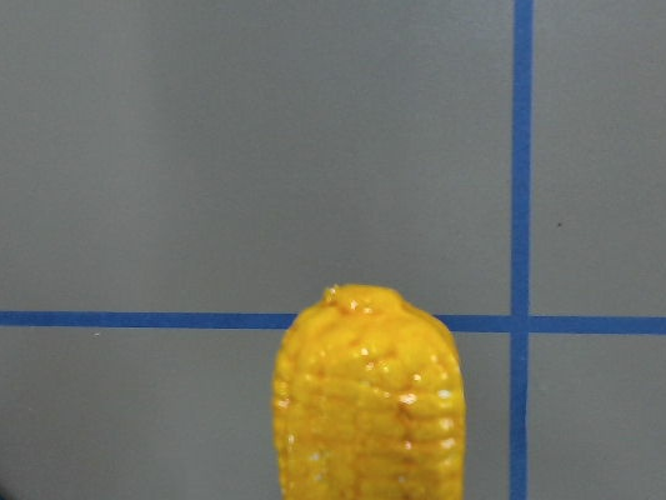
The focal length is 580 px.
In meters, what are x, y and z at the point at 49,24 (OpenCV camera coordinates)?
(-0.177, -0.141, 0.359)

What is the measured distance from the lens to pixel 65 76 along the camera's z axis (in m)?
0.36

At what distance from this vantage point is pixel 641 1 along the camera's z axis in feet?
1.04

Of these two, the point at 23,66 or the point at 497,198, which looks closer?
the point at 497,198

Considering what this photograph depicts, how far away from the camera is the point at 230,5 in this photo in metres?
0.34

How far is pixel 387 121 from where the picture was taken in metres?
0.34

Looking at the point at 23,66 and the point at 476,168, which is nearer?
the point at 476,168

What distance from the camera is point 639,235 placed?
326 mm

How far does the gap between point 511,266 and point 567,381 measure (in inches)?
2.96

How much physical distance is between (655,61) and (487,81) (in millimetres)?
88

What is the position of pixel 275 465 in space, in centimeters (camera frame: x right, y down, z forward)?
(-3.7, 13.8, 36.5)

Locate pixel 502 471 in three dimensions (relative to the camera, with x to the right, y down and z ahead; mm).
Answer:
(102, 134, 346)

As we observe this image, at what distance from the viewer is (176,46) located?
0.35m

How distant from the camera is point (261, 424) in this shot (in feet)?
1.19

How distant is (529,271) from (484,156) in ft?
0.23

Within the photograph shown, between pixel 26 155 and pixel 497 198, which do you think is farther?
pixel 26 155

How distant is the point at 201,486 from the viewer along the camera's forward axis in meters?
0.37

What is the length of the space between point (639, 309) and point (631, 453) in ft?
0.28

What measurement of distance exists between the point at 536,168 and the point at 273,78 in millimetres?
161

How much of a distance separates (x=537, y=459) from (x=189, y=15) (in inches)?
13.27

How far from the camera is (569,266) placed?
0.33 metres
